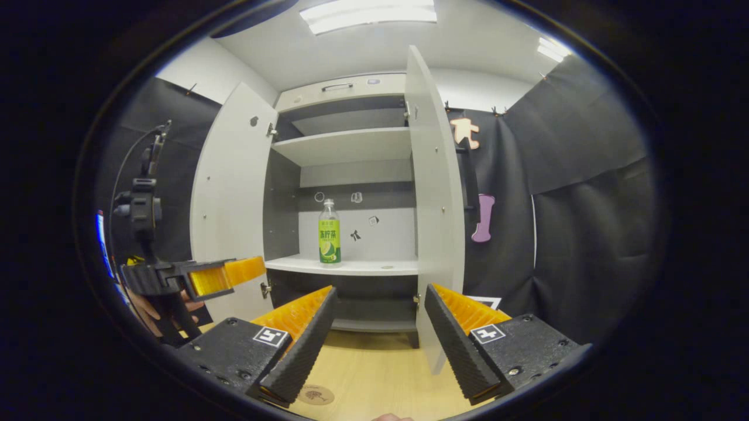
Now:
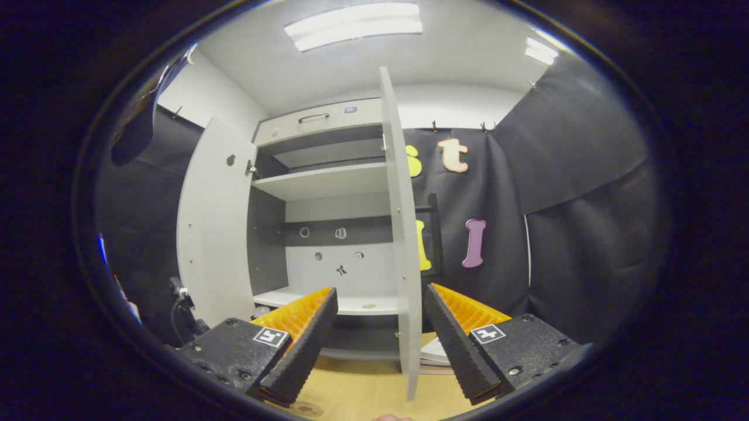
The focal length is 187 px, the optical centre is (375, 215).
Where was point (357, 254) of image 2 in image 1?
[372, 218]
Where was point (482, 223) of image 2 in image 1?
[491, 199]
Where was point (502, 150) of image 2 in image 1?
[511, 133]
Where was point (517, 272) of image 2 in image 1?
[523, 250]
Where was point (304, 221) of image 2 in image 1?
[319, 186]
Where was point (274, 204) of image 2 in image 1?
[290, 168]
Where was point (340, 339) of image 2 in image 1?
[352, 308]
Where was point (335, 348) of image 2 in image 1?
[346, 319]
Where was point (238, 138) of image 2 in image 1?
[261, 103]
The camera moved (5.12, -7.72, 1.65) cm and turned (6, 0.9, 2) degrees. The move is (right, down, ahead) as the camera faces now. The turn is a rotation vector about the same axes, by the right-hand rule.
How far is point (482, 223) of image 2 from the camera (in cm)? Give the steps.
Same point in image 1: (491, 199)
Lens distortion: too large to triangulate
Depth ≈ 90.1 cm
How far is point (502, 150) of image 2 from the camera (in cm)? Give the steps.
Same point in image 1: (511, 133)
Lens distortion: too large to triangulate
Depth ≈ 95.3 cm
